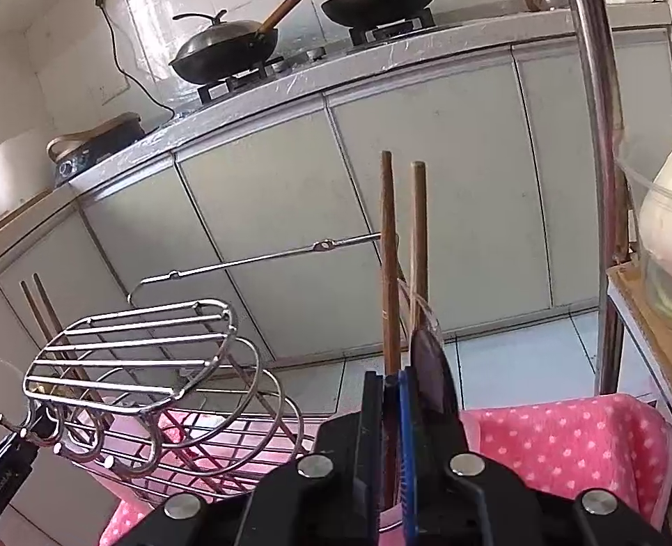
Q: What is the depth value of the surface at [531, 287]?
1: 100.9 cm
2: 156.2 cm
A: 1
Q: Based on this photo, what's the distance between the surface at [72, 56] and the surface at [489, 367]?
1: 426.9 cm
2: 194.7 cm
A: 2
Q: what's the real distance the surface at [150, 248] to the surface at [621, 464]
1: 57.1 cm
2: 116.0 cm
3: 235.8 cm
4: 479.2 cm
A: 2
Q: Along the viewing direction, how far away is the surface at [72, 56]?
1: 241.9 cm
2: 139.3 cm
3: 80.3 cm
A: 2
